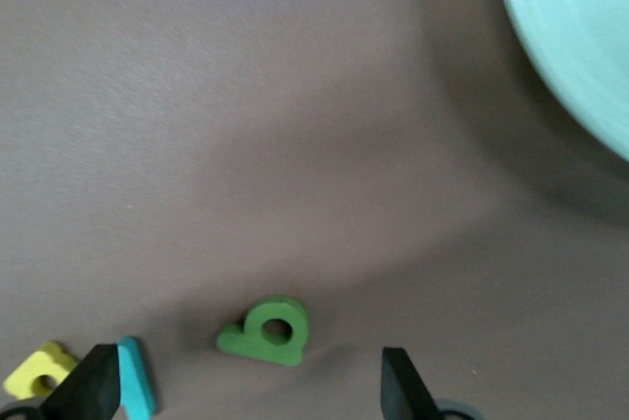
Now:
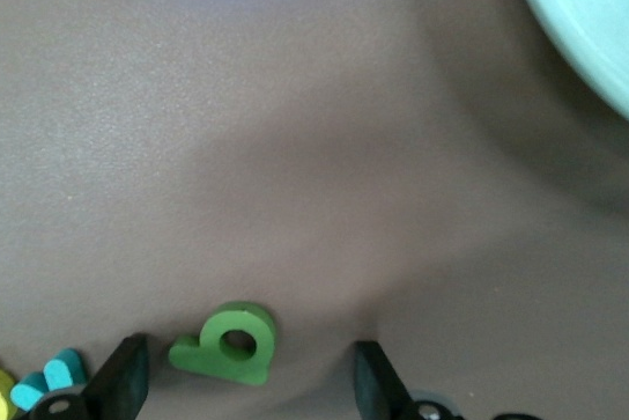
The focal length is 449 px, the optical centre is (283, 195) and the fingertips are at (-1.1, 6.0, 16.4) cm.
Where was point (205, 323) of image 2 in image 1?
[248, 313]
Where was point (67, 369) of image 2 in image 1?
[128, 354]
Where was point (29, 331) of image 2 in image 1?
[93, 321]
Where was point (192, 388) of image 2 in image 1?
[238, 368]
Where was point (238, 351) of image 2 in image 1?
[277, 336]
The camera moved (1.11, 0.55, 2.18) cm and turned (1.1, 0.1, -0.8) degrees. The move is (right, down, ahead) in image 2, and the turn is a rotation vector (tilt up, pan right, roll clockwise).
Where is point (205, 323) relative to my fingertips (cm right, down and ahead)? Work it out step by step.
Same point in image 1: (248, 313)
Lens distortion: small
Corrected for the turn = (248, 313) rotated by (-1.1, -0.1, 0.8) degrees = (245, 322)
Parallax in x = 245 − 205 = 40 px
Pixels from centre = 245 − 283 = -38 px
Depth = (focal length × move right − pixels from centre × move ahead) ÷ parallax = (449 × 1.11 − (-38) × 2.18) ÷ 40 = (498.39 − (-82.84)) ÷ 40 = 581.23 ÷ 40 = 14.5 cm
Right of the camera = (x − centre x) × depth ÷ focal length = (205 − 283) × 14.5 ÷ 449 = -2.5 cm
Down from the camera = (y − centre y) × depth ÷ focal length = (323 − 195) × 14.5 ÷ 449 = 4.1 cm
Offset = (right, down, depth) − fingertips = (-2.5, 4.1, 14.5) − (-1.1, 6.0, 16.4) = (-1.4, -1.9, -1.9) cm
Would the fingertips close on that exact spot? no
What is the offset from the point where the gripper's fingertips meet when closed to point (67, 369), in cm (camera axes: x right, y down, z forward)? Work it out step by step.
Same point in image 1: (128, 354)
Lens distortion: small
Corrected for the turn = (128, 354) rotated by (-1.1, -0.1, 0.8) degrees = (124, 362)
Parallax in x = 124 − 67 = 57 px
Pixels from centre = 124 − 283 = -159 px
Depth = (focal length × move right − pixels from centre × move ahead) ÷ parallax = (449 × 1.11 − (-159) × 2.18) ÷ 57 = (498.39 − (-346.62)) ÷ 57 = 845.01 ÷ 57 = 14.8 cm
Right of the camera = (x − centre x) × depth ÷ focal length = (67 − 283) × 14.8 ÷ 449 = -7.1 cm
Down from the camera = (y − centre y) × depth ÷ focal length = (369 − 195) × 14.8 ÷ 449 = 5.7 cm
Offset = (right, down, depth) − fingertips = (-7.1, 5.7, 14.8) − (-1.1, 6.0, 16.4) = (-6.0, -0.3, -1.6) cm
Would the fingertips close on that exact spot? no
